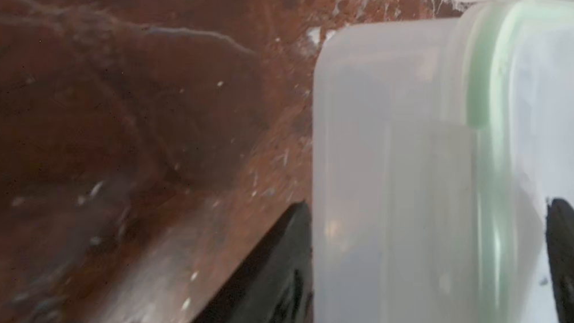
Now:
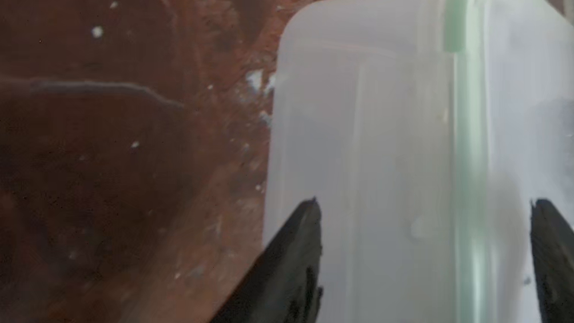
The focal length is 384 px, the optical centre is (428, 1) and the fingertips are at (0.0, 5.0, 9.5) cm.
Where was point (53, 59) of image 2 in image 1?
[158, 9]
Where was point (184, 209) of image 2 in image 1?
[259, 140]
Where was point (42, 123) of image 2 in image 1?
[152, 60]
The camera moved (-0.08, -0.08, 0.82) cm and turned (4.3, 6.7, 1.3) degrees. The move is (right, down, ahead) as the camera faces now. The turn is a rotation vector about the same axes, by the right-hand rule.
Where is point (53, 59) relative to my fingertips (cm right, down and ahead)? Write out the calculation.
Match in image 1: (158, 9)
Lens distortion: small
Corrected for the turn = (158, 9) rotated by (-4.3, -6.7, -1.3) degrees = (83, 47)
Disparity in x = 83 - 53 = 30 px
Pixels from centre = 83 - 428 = -345 px
Depth = (focal length * move right - pixels from centre * move ahead) / disparity = (384 * (-0.08) - (-345) * 0.82) / 30 = (-30.72 - (-282.9)) / 30 = 252.18 / 30 = 8.4 cm
Right of the camera = (x - centre x) * depth / focal length = (53 - 428) * 8.4 / 384 = -8.2 cm
Down from the camera = (y - centre y) * depth / focal length = (59 - 1) * 8.4 / 384 = 1.3 cm
Offset = (right, down, depth) - fingertips = (-8.2, 1.3, 8.4) - (0.0, 5.0, 9.5) = (-8.2, -3.7, -1.1) cm
Between the fingers? no
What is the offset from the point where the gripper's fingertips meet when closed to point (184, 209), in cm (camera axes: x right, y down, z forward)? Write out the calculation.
Match in image 1: (259, 140)
Lens distortion: small, but non-square pixels can throw off triangulation
Estimated depth ~ 9.8 cm
Right of the camera ~ -6.3 cm
Down from the camera ~ 5.0 cm
Offset = (right, down, depth) - fingertips = (-6.3, 5.0, 9.8) - (0.0, 5.0, 9.5) = (-6.3, 0.0, 0.3) cm
Between the fingers? no
